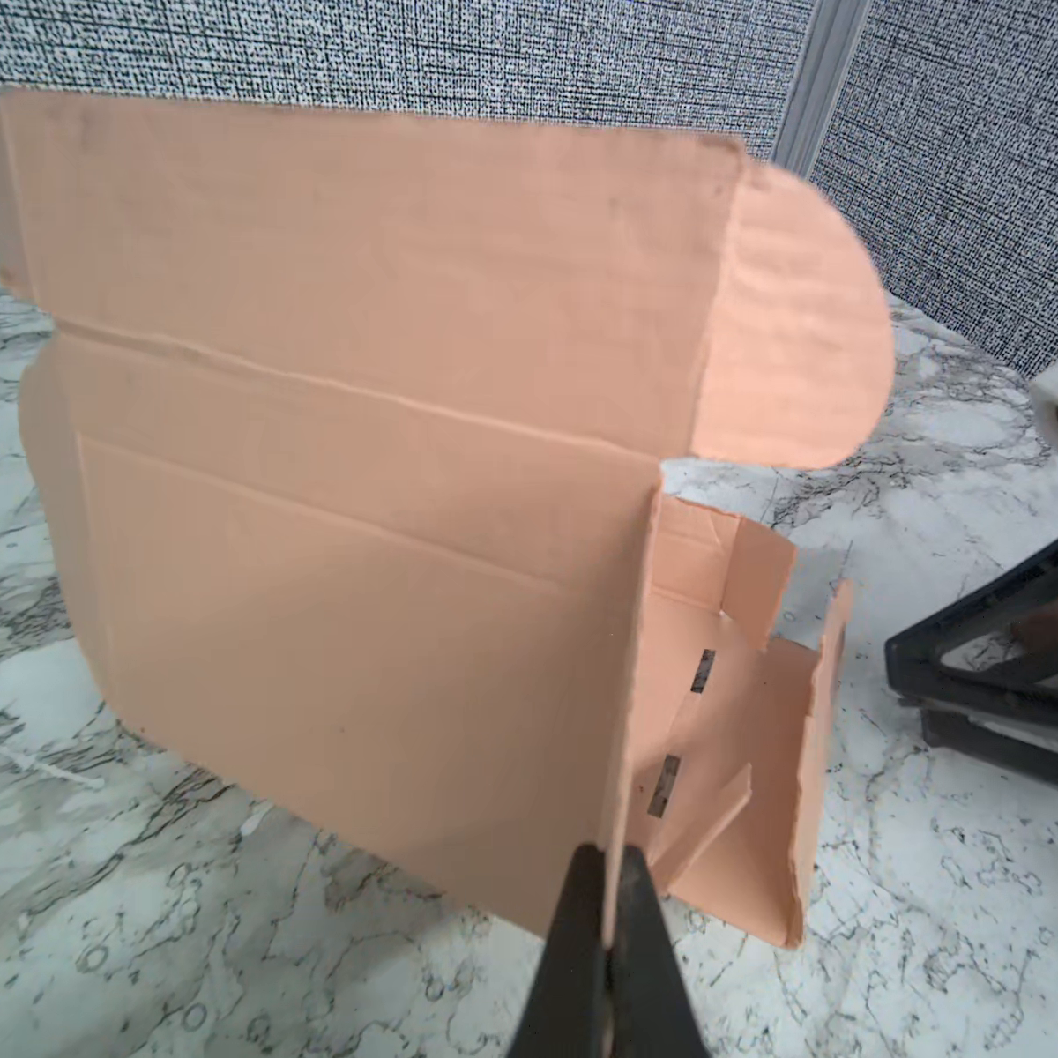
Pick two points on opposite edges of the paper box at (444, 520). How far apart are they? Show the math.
True span ~ 22.8 cm
Opposite edges: (40, 495), (787, 542)
Span in pixels = sqrt((787 - 40)**2 + (542 - 495)**2) = 748 px
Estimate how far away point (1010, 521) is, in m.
0.358
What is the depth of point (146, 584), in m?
0.131
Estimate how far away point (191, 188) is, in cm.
8.7
